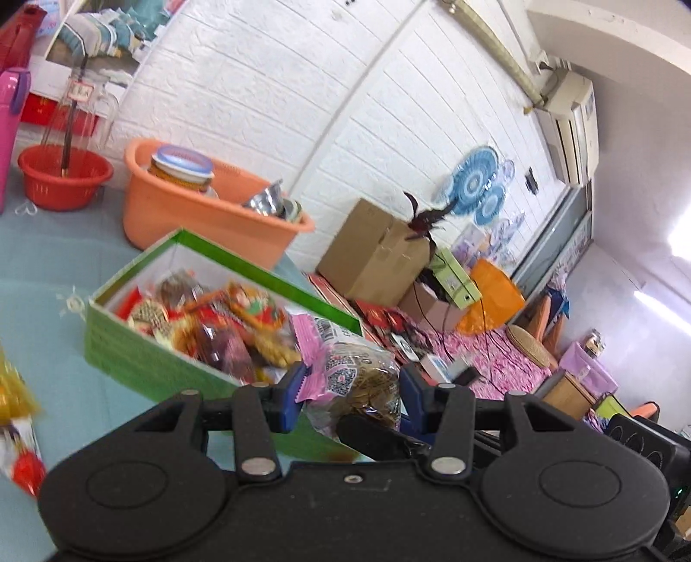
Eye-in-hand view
As for point (x=100, y=181) and point (x=155, y=104), the farther away is point (x=155, y=104).
Point (x=169, y=273) and point (x=580, y=368) are two hundred eighty-two centimetres apart.
Straight-line distance, point (x=155, y=104) to point (x=404, y=232): sixty-six centimetres.
Point (x=404, y=232) is at a depth of eighty-three centimetres.
Checking point (x=169, y=273) against point (x=324, y=61), the one with less depth is point (x=169, y=273).
Measured in 3D, the distance from point (x=324, y=61) to point (x=531, y=331) is two hundred fifty-four centimetres.
The range from the camera to point (x=531, y=331) is two hundred thirty-nine centimetres.
